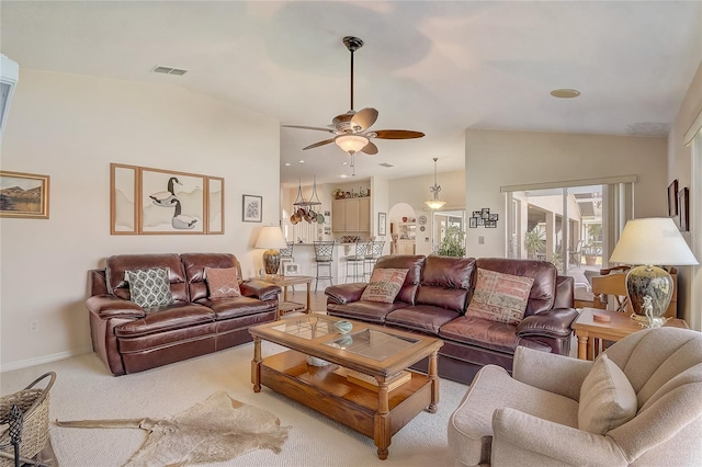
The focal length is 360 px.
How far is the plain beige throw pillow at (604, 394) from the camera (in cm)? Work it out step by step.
Edge pixels: (604, 352), (604, 435)
True size ≈ 31.9 cm
Size in pixels = 435 - 352 = 83 px
Depth = focal length · true size / size in pixels = 360 · 31.9 / 83 = 138.4 cm
